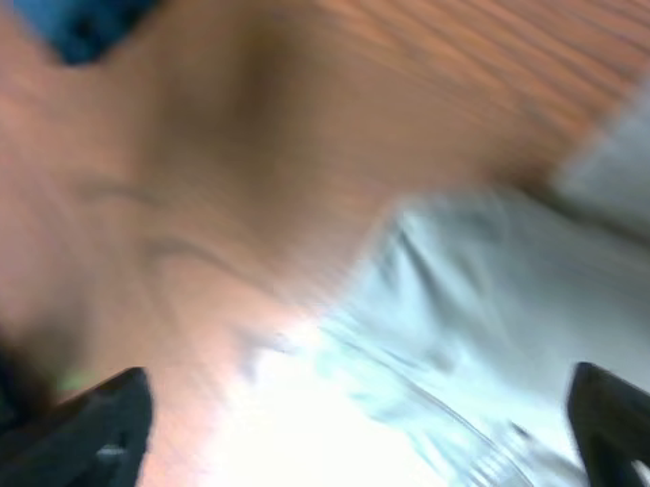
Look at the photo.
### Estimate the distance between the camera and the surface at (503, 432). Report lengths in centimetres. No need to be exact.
23 cm.

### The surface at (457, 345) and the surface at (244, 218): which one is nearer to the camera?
The surface at (457, 345).

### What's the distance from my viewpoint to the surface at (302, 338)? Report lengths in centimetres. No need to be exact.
28 cm.

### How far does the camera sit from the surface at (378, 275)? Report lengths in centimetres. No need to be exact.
27 cm.

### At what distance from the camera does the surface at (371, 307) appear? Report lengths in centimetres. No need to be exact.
27 cm.

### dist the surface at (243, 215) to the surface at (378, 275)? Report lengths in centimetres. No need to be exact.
11 cm.

